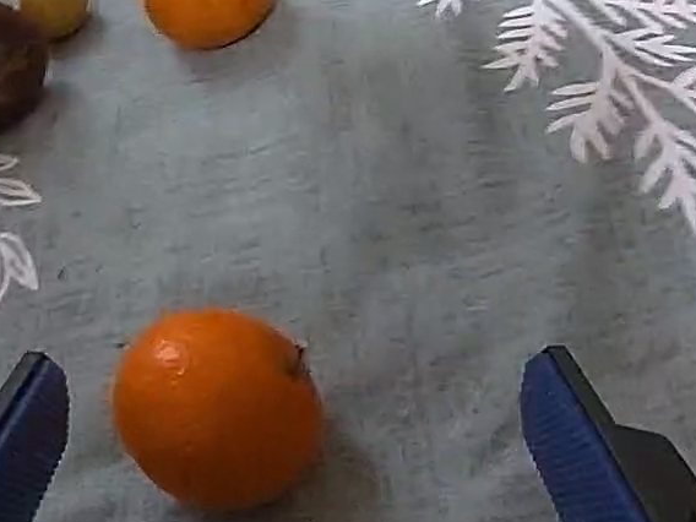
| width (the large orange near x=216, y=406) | 3 centimetres. |
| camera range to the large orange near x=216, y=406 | 12 centimetres. |
